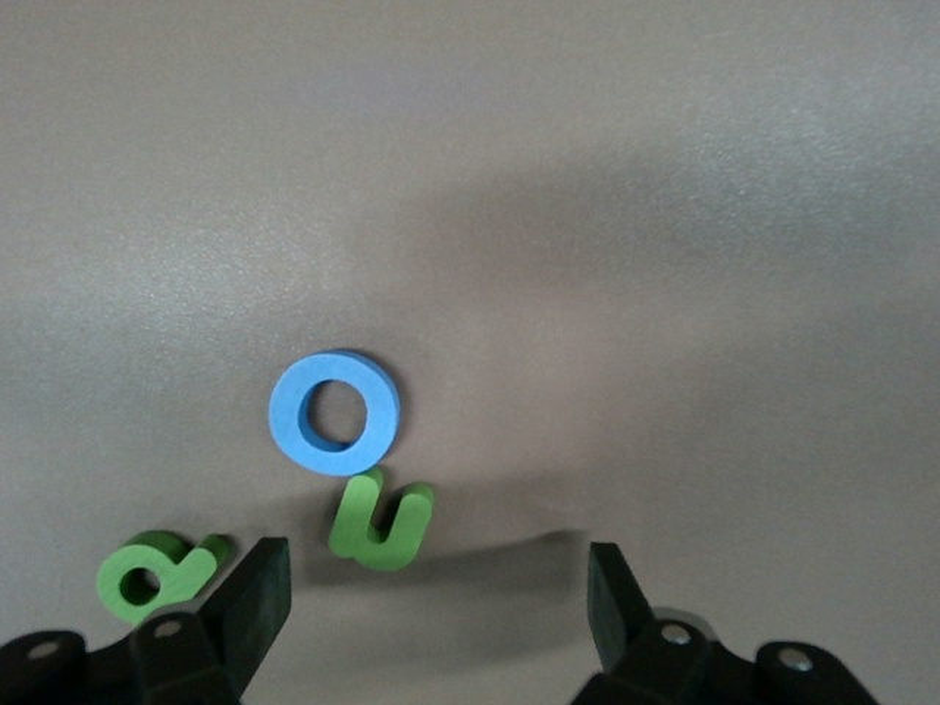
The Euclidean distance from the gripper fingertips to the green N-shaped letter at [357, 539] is 1 inch.
